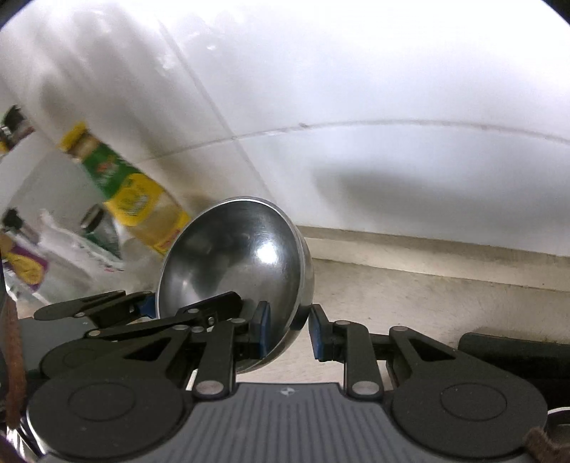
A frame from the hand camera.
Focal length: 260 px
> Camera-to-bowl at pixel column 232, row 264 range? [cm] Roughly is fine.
19 centimeters.
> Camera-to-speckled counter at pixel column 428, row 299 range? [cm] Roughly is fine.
25 centimeters.
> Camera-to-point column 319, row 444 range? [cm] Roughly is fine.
4 centimeters.
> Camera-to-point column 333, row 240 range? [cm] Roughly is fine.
29 centimeters.
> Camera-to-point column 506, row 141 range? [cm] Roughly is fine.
13 centimeters.
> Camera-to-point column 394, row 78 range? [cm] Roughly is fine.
14 centimeters.
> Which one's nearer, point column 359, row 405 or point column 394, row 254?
Point column 359, row 405.
